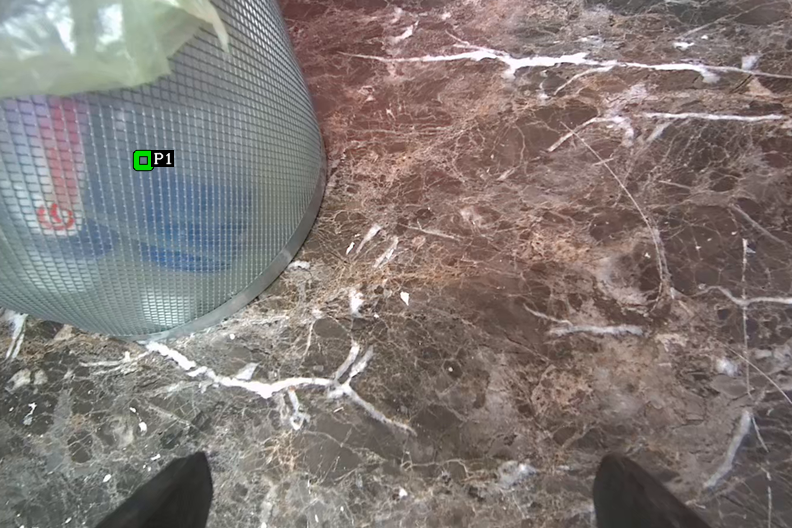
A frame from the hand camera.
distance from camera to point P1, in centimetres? Around 16.0 cm.
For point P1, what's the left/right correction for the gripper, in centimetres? 10.0 cm to the left.
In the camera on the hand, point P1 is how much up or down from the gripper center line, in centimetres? 4.6 cm up.
